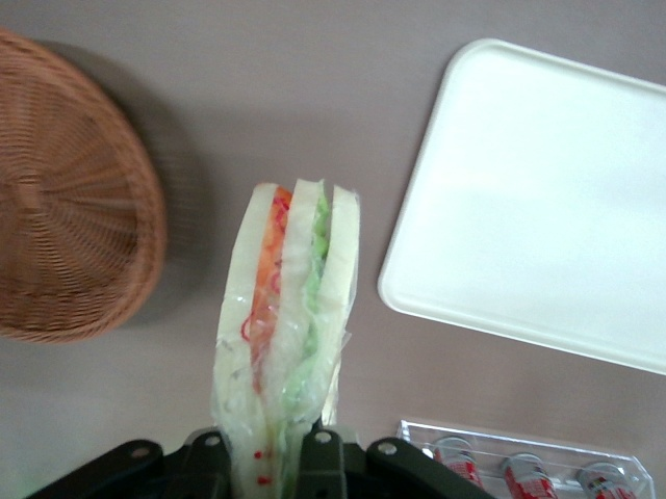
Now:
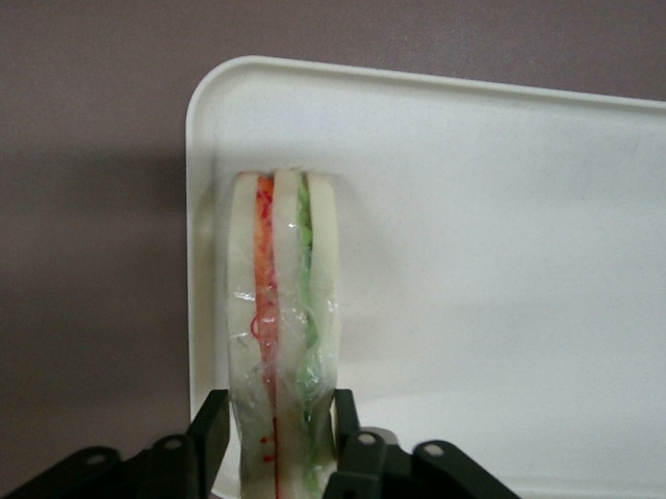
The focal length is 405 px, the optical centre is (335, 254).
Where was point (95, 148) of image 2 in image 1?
[378, 78]
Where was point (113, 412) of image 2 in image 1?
hidden
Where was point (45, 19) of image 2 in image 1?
out of view
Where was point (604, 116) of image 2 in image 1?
out of view
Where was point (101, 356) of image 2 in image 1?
hidden
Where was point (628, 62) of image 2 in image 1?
out of view
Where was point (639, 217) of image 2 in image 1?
out of view
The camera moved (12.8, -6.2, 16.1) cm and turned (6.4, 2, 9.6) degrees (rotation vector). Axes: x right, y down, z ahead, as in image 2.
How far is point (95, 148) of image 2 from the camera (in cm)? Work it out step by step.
Same point in image 1: (378, 78)
Lens distortion: small
Corrected for the turn = (378, 78) rotated by (-6.4, -2, -9.6) degrees = (337, 126)
Shift in x = 337 - 95 = 242 px
Pixels from centre = 337 - 335 = 2 px
Depth = (focal length * move right - pixels from centre * move ahead) / shift = (405 * 12.8 - 2 * 16.1) / 242 = (5184 - 32.2) / 242 = 5151.8 / 242 = 21.3 cm
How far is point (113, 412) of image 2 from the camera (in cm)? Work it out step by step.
Same point in image 1: hidden, so can't triangulate
Depth by eye: about 25.3 cm
